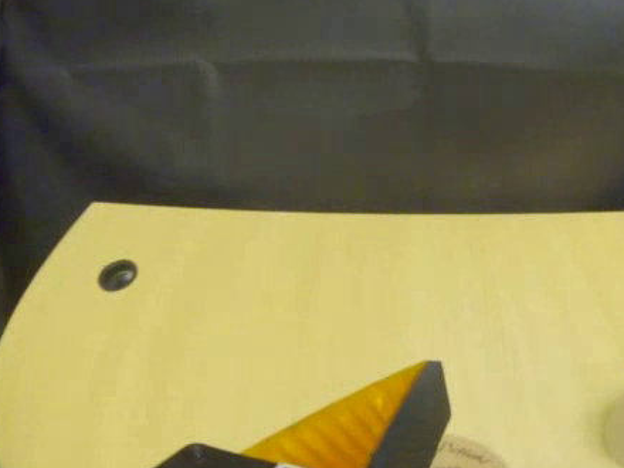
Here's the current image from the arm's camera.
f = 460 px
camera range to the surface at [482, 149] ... 645 mm
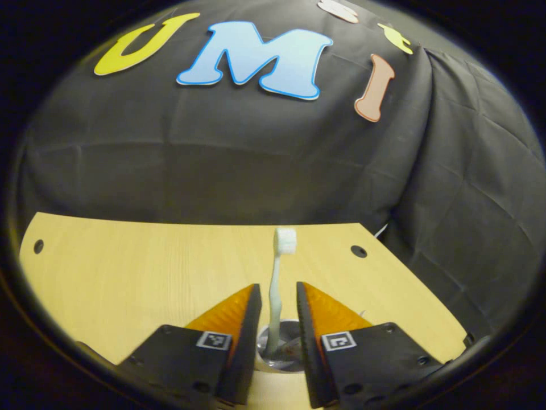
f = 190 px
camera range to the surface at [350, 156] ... 635 mm
